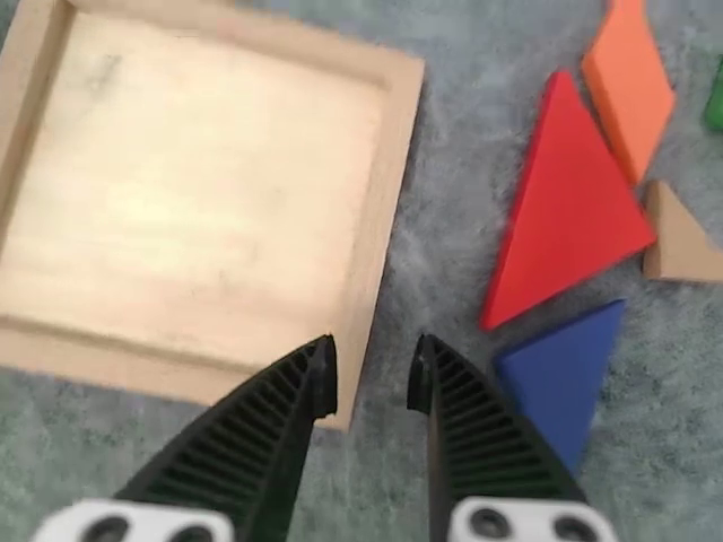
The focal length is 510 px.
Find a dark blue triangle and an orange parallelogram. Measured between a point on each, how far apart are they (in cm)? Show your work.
Dark blue triangle: at (559, 373), depth ~ 16.3 cm
Orange parallelogram: at (628, 85), depth ~ 18.1 cm
Offset across the image ~ 10.3 cm
Depth offset = 18.1 - 16.3 = 1.8 cm
Straight-line distance = sqrt(offset across the image**2 + depth offset**2) = sqrt(10.3**2 + 1.8**2) = 10.5 cm
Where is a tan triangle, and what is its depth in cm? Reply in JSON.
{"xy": [678, 242], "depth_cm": 17.5}
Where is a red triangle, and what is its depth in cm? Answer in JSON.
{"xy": [564, 216], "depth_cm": 17.0}
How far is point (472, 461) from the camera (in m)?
0.088
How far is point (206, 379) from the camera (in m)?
0.148
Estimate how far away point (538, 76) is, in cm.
18.4
